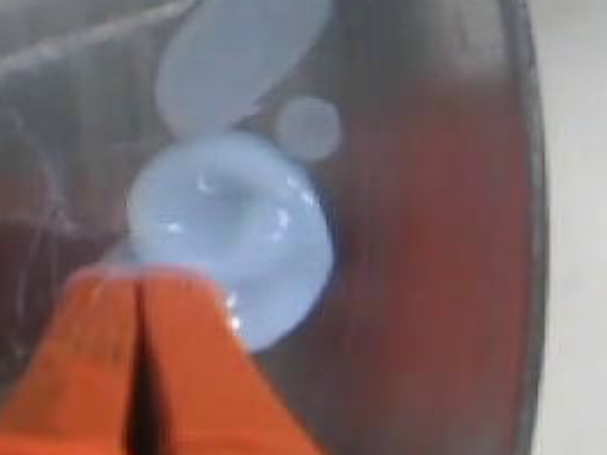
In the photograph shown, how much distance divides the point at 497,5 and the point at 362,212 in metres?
0.032

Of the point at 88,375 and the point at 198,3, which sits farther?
the point at 198,3

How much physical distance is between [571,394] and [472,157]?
0.127ft

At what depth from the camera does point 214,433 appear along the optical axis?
0.291 feet

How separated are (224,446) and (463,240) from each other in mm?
71

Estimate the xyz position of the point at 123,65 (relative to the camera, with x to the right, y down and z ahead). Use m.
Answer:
(-0.021, -0.019, 0.129)

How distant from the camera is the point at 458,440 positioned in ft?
0.517

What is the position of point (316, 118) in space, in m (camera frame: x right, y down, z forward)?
(0.002, -0.013, 0.140)

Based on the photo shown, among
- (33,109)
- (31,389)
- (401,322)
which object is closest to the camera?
(31,389)

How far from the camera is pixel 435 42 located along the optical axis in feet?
0.469

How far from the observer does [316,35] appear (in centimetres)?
13.8

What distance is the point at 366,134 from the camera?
0.143 meters

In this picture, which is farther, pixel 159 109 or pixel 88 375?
pixel 159 109

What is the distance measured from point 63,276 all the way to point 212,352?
3.7 cm

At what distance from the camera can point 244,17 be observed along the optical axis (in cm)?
13.4

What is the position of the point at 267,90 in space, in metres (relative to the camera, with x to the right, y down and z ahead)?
(-0.004, -0.016, 0.137)

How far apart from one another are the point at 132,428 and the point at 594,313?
8.5 cm

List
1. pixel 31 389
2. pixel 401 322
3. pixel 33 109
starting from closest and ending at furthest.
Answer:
1. pixel 31 389
2. pixel 33 109
3. pixel 401 322

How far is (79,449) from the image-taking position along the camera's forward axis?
84 millimetres

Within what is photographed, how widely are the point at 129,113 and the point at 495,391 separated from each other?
0.205 feet

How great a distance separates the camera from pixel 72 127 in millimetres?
129

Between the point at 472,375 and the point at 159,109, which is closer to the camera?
the point at 159,109

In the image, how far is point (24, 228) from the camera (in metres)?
0.129
